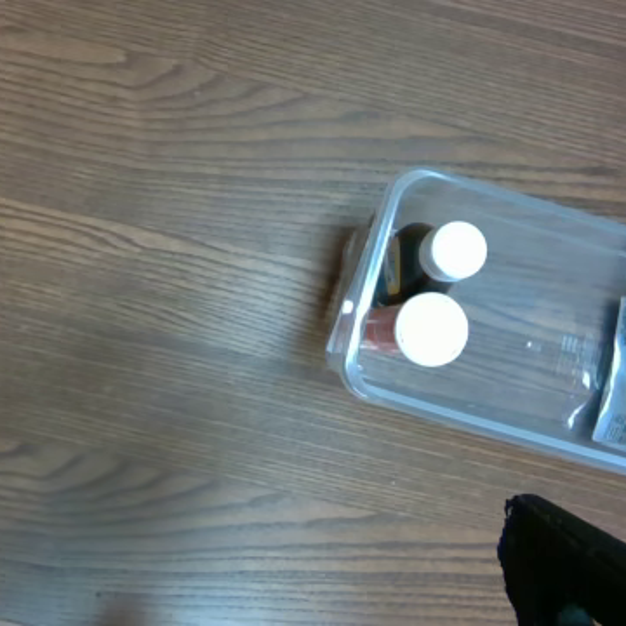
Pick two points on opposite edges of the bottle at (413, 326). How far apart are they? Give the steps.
Real size ≈ 3.0 cm
Opposite edges: (413, 298), (413, 362)
Size in the image = 362 - 298 = 64 px
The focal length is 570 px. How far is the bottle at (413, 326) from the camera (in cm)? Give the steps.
Depth = focal length · real size / size in the image = 570 · 3.0 / 64 = 26.7 cm
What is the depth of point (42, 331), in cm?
39.0
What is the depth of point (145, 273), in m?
0.396
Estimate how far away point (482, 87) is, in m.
0.419
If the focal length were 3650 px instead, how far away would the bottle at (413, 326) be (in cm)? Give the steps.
Depth = focal length · real size / size in the image = 3650 · 3.0 / 64 = 171.1 cm
